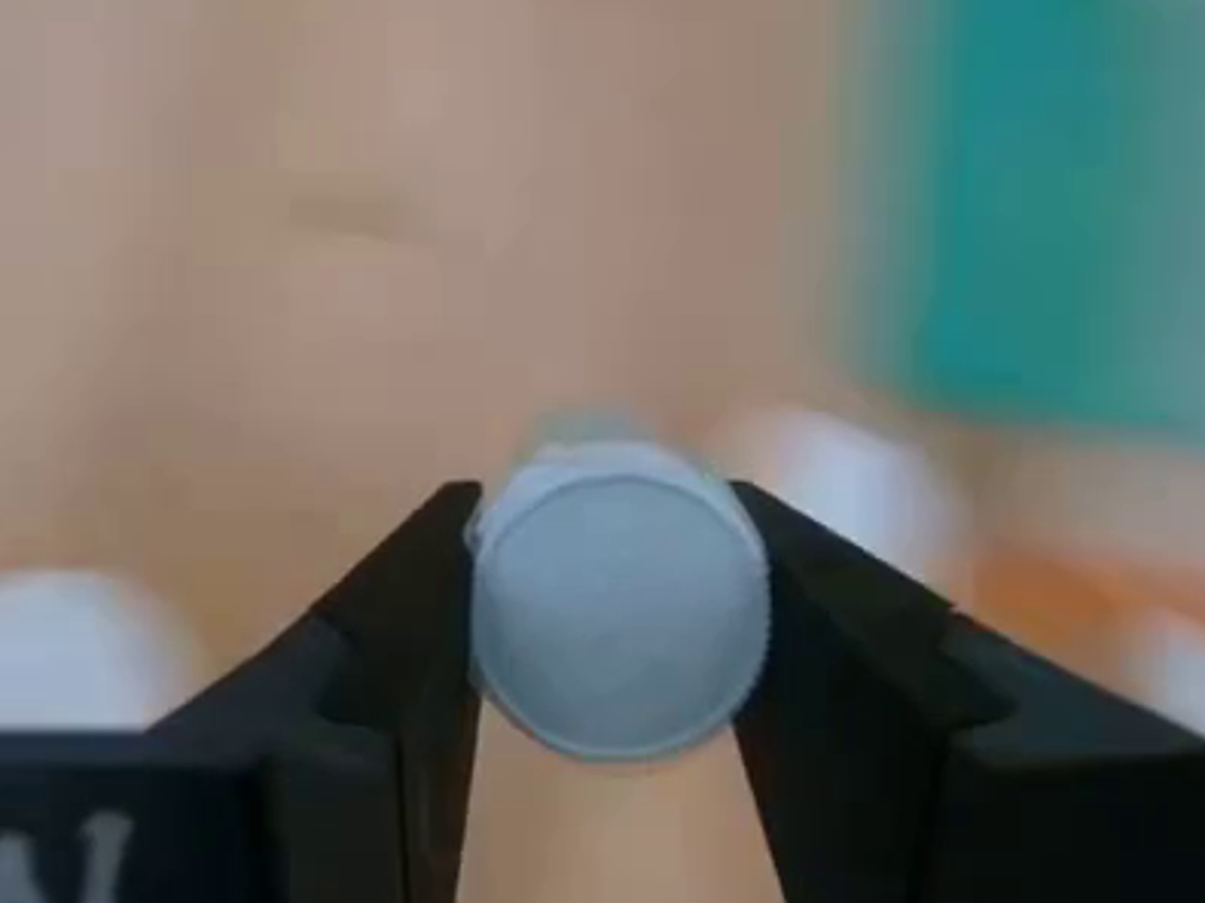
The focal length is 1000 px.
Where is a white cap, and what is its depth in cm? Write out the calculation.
Location: (623, 568)
Opposite edges: (620, 440), (620, 758)
Size in pixels = 758 − 440 = 318 px
Actual size ≈ 2.7 cm
Depth = focal length × actual size / size in pixels = 1000 × 2.7 / 318 = 8.5 cm
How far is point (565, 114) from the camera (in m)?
0.270
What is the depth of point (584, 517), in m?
0.083
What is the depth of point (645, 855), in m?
0.254
